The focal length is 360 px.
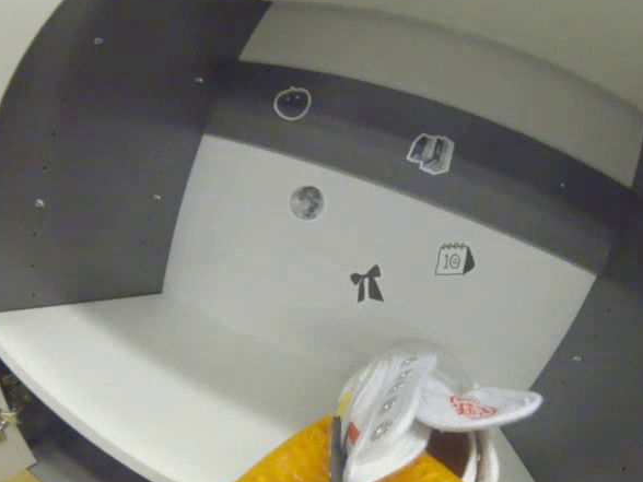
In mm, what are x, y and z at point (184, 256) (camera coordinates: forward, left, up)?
(437, 181, -19)

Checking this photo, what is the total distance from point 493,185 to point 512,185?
2.1cm

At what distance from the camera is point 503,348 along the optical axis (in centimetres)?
33.7

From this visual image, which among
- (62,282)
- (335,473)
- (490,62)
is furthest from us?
(490,62)

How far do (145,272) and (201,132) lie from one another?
8.25 inches

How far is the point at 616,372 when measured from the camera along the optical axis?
0.188 meters

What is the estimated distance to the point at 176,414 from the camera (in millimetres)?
203

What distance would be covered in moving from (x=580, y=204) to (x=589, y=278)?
3.66 inches

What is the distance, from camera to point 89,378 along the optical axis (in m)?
0.197

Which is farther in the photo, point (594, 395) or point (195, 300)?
point (195, 300)

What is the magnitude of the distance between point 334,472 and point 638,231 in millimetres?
356

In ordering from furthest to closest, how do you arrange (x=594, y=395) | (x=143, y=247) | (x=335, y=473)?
(x=143, y=247) > (x=594, y=395) > (x=335, y=473)

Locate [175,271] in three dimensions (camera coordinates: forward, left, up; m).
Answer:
(0.443, 0.198, -0.042)

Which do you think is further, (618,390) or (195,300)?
(195,300)

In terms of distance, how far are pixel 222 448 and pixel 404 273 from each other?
0.866 ft

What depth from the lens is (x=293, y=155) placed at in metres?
0.385

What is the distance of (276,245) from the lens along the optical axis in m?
0.401

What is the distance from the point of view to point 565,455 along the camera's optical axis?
0.613ft

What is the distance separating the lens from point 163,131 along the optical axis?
1.100 feet

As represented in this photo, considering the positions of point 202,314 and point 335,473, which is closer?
point 335,473

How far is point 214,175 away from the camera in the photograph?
16.22 inches

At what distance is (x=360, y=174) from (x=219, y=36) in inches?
9.95

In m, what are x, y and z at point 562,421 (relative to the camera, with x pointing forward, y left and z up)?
(0.224, -0.222, -0.181)
